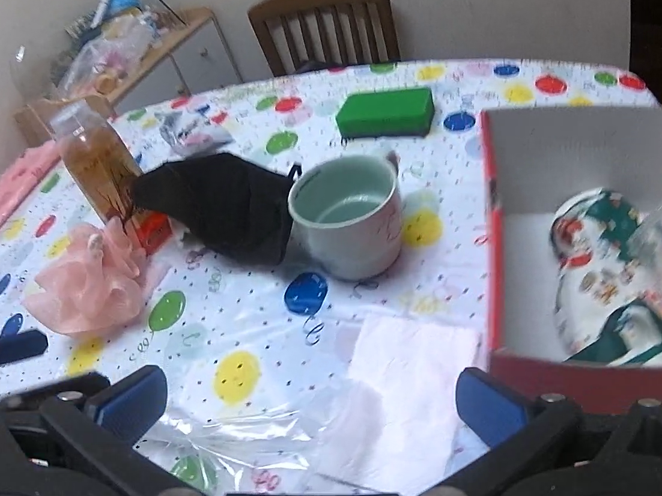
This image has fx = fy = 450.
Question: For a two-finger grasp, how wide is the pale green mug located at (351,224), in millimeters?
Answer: 78 mm

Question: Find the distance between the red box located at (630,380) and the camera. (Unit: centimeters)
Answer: 15.6 cm

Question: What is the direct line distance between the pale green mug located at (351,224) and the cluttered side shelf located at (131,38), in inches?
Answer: 37.0 in

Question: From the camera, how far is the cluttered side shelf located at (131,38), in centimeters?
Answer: 92.0 cm

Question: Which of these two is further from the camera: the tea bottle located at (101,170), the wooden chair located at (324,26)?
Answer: The wooden chair

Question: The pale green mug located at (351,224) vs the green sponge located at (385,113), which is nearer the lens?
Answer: The pale green mug

